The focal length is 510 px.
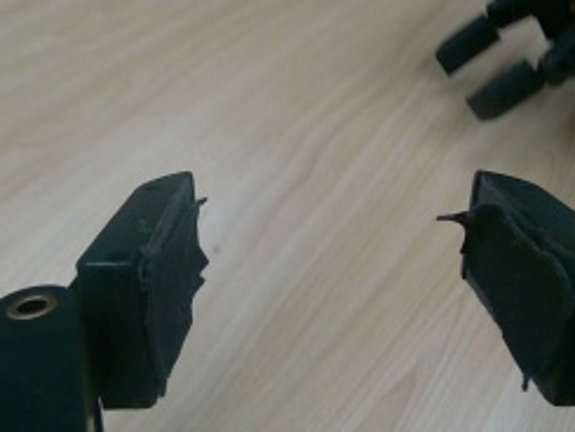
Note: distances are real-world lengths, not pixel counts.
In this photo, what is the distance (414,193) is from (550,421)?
0.447 feet

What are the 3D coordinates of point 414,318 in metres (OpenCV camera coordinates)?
(0.063, 0.051, 0.251)

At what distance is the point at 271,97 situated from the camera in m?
0.328

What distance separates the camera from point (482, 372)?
23.9cm

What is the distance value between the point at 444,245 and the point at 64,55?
0.842 feet

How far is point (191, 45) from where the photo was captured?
345 millimetres

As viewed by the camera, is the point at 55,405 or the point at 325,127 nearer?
the point at 55,405

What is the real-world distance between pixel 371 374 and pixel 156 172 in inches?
6.05

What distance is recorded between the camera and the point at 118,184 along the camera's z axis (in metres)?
0.270

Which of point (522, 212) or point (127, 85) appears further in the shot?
point (127, 85)

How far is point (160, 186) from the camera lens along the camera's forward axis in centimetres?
9.9

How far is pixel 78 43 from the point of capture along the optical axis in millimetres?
327

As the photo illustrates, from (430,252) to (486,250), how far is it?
0.605ft

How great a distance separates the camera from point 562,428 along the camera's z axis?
230mm

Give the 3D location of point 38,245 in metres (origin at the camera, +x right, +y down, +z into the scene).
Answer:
(-0.118, 0.014, 0.242)

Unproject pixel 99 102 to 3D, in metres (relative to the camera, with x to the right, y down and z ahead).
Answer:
(-0.110, -0.067, 0.301)

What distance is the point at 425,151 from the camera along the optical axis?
1.054 feet

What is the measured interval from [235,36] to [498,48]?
211 millimetres

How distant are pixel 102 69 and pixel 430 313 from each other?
0.793 feet

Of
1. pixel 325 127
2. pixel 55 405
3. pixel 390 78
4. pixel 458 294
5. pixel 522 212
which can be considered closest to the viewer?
pixel 55 405

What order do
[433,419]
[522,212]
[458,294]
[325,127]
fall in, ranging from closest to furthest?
[522,212], [433,419], [458,294], [325,127]

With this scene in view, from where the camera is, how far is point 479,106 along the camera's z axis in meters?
0.300
